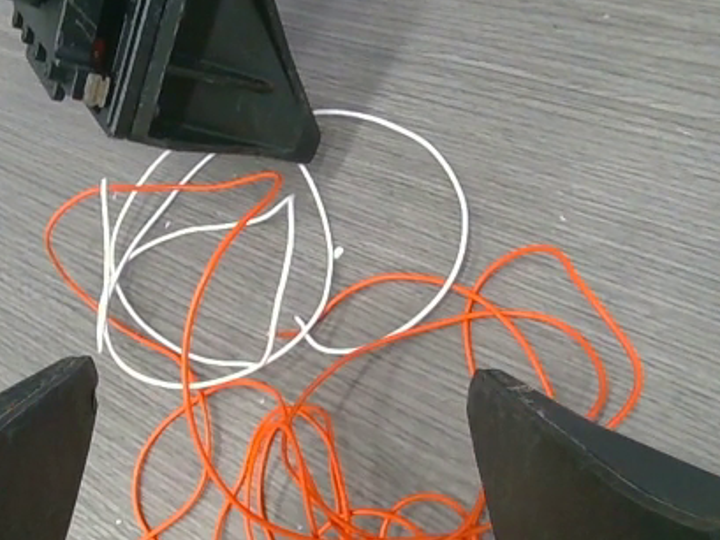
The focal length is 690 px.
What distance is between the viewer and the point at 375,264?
26.2cm

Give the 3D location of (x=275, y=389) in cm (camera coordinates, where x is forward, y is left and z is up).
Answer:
(25.2, 3.2, -4.4)

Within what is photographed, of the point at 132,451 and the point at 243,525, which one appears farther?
the point at 132,451

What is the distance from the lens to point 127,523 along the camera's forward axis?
0.831 feet

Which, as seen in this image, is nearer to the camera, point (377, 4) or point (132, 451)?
point (132, 451)

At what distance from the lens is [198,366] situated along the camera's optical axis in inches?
10.55

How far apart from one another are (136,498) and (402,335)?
12.0 centimetres

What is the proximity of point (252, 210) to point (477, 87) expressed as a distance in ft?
0.331

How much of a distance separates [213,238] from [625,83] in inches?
6.55

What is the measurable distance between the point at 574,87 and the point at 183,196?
0.162 meters

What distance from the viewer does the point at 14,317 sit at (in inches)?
11.85

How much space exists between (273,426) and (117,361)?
67 mm

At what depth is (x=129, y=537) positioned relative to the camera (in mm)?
251

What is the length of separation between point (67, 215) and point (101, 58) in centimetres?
13.4

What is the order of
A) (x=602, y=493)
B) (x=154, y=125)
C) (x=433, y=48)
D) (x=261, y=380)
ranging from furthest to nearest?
1. (x=433, y=48)
2. (x=261, y=380)
3. (x=154, y=125)
4. (x=602, y=493)

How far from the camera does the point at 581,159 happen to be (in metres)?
0.254

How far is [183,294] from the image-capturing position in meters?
0.280

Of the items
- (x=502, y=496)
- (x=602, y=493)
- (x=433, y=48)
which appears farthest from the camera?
(x=433, y=48)

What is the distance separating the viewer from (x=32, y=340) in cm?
29.4

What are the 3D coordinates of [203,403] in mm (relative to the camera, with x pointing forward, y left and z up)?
(257, 60, -51)

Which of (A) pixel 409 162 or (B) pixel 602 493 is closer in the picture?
(B) pixel 602 493

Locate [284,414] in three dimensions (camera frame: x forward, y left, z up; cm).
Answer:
(24.6, 2.8, -5.2)

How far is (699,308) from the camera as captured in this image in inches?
8.94
